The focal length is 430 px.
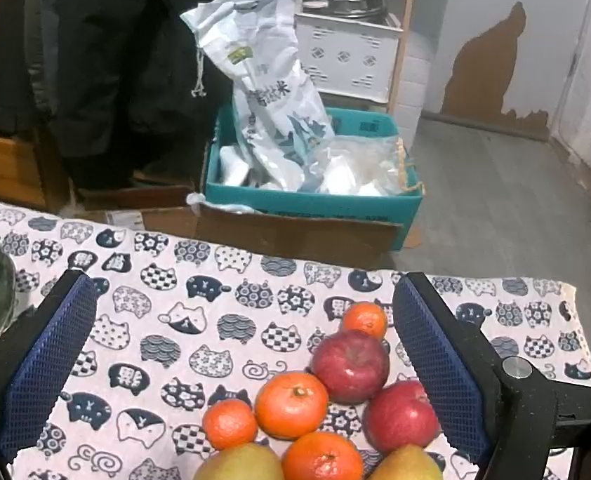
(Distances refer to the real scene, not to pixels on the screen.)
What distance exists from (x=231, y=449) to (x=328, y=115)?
67.5cm

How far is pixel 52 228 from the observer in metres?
0.482

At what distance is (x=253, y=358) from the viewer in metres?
0.425

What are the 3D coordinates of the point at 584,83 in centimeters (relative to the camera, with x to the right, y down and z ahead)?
(126.6, -59.1, 146.9)

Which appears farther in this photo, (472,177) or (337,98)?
(472,177)

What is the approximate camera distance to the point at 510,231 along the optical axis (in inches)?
48.78

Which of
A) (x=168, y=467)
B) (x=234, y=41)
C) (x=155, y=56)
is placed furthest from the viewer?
(x=155, y=56)

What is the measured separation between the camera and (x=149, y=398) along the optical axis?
36.4 centimetres

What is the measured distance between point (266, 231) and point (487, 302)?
0.362m

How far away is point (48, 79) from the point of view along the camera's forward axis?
0.638 meters

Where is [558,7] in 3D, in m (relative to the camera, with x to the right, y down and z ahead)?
(1.120, -0.875, 1.348)

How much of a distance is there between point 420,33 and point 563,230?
809mm

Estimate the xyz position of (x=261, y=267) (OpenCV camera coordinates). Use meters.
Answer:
(-0.038, 0.031, 0.488)

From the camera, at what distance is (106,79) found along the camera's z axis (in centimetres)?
64.7

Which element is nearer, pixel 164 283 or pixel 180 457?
pixel 180 457

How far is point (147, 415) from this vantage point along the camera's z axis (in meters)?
0.350

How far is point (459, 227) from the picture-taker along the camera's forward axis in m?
1.227

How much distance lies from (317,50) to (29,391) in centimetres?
84.3

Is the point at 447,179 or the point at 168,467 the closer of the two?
the point at 168,467

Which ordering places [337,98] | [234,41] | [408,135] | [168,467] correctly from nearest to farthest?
[168,467]
[234,41]
[337,98]
[408,135]

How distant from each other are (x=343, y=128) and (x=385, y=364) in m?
0.582

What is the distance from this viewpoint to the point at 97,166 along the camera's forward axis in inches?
36.43

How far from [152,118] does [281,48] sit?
0.898 feet
